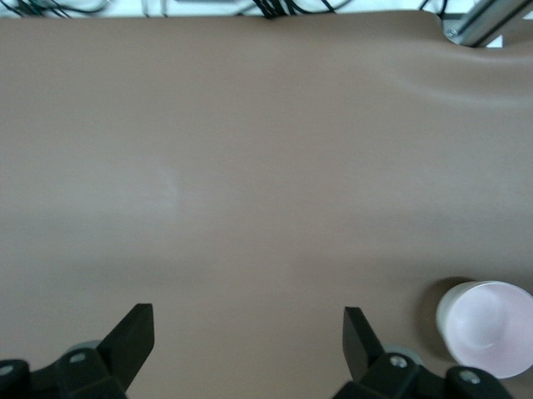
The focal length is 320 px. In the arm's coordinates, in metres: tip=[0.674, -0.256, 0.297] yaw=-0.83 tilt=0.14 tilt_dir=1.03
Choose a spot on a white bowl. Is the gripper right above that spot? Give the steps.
White bowl: pixel (485, 316)
Going straight down, the gripper lands at: (271, 256)
Gap right in the picture ≈ 0.286 m
Gap up in the picture ≈ -0.081 m
Picture right, in the arm's axes = (cos(yaw), sin(yaw)) = (cos(-0.83), sin(-0.83)) = (0.675, -0.738)
Picture up, in the arm's axes = (-sin(yaw), cos(yaw)) = (0.738, 0.675)
Move = gap right × picture right + gap up × picture up = 0.286 × (0.675, -0.738) + (-0.081) × (0.738, 0.675) = (0.133, -0.266) m
New position = tip + move = (0.674, -0.256) + (0.133, -0.266) = (0.807, -0.522) m
Distance to move = √(0.133² + (-0.266)²) = 0.297 m
Lined up (within 0.02 m)? 0.297 ≥ 0.02, so no
